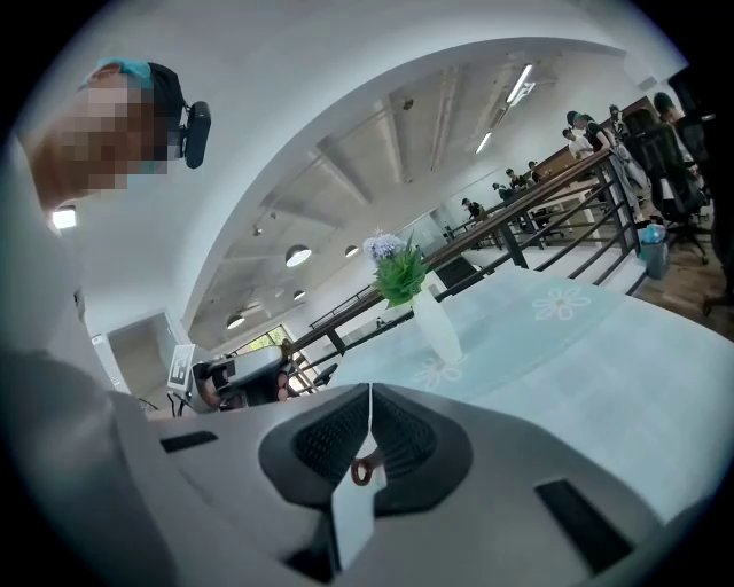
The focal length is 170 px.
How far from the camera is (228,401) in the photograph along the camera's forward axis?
172mm

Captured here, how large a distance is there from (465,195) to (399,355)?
258.60 inches

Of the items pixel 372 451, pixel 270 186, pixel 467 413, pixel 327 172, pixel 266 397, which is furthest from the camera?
pixel 327 172

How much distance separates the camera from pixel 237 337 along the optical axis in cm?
473.9

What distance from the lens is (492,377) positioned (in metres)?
0.30

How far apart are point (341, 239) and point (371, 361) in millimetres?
5333

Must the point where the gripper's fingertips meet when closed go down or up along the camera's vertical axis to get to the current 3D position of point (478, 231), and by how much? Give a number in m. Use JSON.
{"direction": "up", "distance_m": 0.402}

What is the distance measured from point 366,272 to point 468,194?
4518mm

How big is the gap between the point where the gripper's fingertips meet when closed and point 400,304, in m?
0.32

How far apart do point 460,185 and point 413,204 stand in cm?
183.8

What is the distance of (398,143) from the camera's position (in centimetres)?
335.7

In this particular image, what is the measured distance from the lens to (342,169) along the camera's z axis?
3.40 meters

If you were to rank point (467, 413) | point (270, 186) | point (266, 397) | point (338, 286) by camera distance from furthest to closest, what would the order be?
point (338, 286)
point (270, 186)
point (266, 397)
point (467, 413)

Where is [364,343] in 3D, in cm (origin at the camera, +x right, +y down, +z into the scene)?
(-2.9, 29.4, 102.3)

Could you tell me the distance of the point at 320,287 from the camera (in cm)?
596.4

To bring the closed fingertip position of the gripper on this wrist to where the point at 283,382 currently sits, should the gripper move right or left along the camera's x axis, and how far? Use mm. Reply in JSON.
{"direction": "left", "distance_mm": 111}

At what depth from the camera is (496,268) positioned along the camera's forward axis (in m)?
0.87

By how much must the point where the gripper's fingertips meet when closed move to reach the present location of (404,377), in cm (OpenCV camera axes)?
(11.5, 20.0, 38.7)

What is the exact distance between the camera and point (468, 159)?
178.13 inches

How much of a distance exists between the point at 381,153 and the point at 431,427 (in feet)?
16.06

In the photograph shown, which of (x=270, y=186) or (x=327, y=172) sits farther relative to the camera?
(x=327, y=172)

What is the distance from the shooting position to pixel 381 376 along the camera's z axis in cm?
57.8

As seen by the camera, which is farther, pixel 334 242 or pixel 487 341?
pixel 334 242

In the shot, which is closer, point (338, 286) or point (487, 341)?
point (487, 341)

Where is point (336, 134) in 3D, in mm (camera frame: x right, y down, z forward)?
(-553, -2747, 2308)

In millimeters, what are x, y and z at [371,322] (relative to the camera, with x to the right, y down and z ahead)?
(70, 927, 5694)

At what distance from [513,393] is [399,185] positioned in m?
6.33
